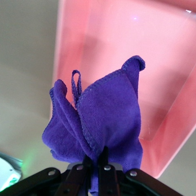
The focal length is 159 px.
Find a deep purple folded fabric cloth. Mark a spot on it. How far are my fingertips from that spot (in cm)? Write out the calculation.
Where the fingertips would meet: at (98, 156), depth ~ 16.4 cm
Deep purple folded fabric cloth: at (99, 118), depth ~ 15.7 cm
Ahead = object depth - fingertip depth = 15.7 - 16.4 = -0.7 cm
Right of the fingertips ~ 0.2 cm
Down from the fingertips ~ -4.0 cm
Distance = sqrt(ahead**2 + right**2 + down**2) = sqrt((-0.7)**2 + 0.2**2 + (-4.0)**2) = 4.1 cm
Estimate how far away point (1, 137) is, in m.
0.504
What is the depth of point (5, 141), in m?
0.512
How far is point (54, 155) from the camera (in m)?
0.178
